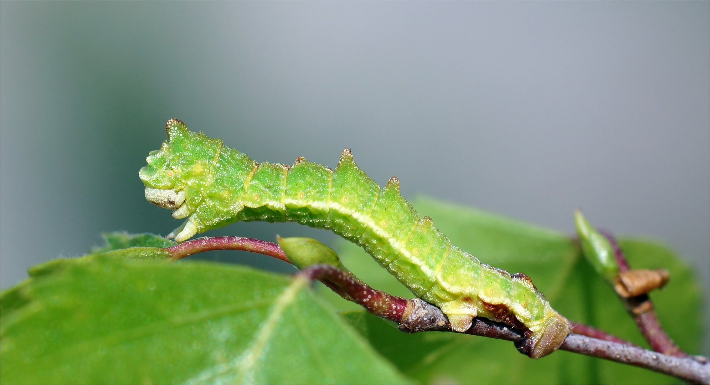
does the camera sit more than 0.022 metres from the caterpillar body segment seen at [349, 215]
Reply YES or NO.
YES
